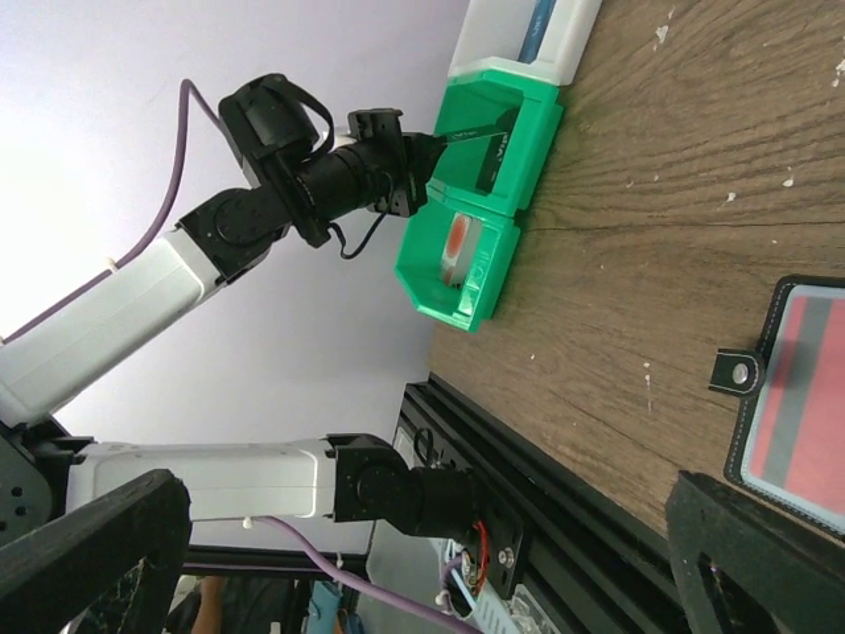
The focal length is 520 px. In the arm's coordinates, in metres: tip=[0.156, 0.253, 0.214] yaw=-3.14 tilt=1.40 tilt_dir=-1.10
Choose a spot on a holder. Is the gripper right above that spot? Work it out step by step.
Holder: at (782, 451)
Spot straight below the gripper: right of the picture
Offset right in the picture ~ -0.058 m
Offset up in the picture ~ 0.059 m
Picture right, in the arm's axes = (cos(yaw), sin(yaw)) = (cos(-3.14), sin(-3.14)) = (-1.000, -0.002)
Picture up, in the arm's axes = (-sin(yaw), cos(yaw)) = (0.002, -1.000)
Move = offset right * picture right + offset up * picture up = -0.058 * (-1.000, -0.002) + 0.059 * (0.002, -1.000) = (0.058, -0.059) m
Target = tip + move = (0.156, 0.253) + (0.058, -0.059) = (0.214, 0.194) m
Length of the move = sqrt(0.058**2 + (-0.059)**2) = 0.083 m
Lined up (within 0.02 m)? 0.083 >= 0.02, so no
